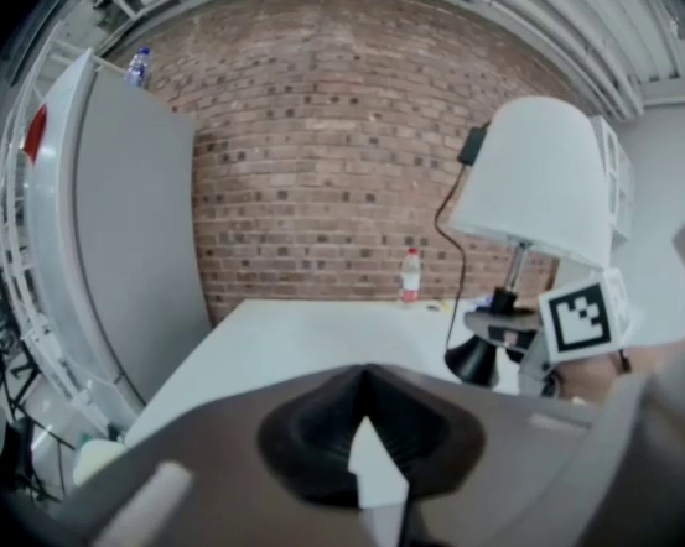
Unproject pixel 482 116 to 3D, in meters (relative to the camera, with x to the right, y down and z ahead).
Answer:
(0.647, -0.758, 0.583)

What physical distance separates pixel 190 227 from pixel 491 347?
102.4cm

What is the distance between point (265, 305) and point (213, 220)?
1.512ft

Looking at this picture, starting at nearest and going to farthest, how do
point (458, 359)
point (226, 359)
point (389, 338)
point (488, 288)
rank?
point (458, 359), point (226, 359), point (389, 338), point (488, 288)

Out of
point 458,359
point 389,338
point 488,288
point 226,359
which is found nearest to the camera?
point 458,359

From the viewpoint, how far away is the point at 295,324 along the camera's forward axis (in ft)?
1.809

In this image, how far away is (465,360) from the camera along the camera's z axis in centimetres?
22.1

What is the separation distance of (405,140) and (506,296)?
0.743m

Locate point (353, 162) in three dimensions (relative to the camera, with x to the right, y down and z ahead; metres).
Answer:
(0.038, -0.442, 0.678)

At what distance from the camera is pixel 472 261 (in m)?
0.803

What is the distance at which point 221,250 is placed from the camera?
0.782 m

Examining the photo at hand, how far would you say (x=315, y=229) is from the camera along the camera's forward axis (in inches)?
29.88

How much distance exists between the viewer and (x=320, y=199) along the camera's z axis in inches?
28.48

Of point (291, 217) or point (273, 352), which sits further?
point (291, 217)

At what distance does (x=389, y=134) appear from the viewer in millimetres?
639

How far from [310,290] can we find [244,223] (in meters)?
0.408

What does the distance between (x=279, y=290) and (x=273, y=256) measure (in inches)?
6.13

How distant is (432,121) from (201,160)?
3.362 ft

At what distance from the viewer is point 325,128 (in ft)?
2.083

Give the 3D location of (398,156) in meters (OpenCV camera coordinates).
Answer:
(0.219, -0.481, 0.666)

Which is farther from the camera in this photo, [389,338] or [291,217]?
[291,217]

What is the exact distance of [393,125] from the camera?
2.054 ft
